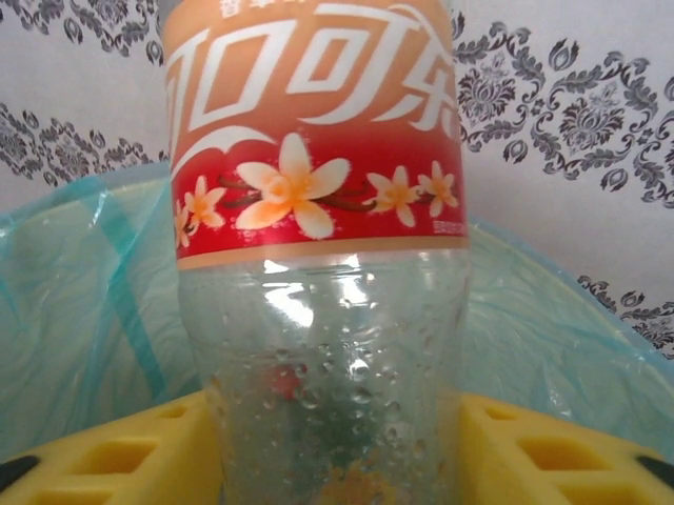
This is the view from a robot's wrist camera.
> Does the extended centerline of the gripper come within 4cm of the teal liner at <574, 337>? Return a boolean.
false
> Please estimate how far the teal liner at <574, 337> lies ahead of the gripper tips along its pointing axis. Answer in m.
about 0.068m
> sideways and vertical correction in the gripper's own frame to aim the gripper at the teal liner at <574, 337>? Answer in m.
right 0.097m, down 0.030m
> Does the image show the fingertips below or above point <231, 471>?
above
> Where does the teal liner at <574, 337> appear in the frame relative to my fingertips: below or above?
above
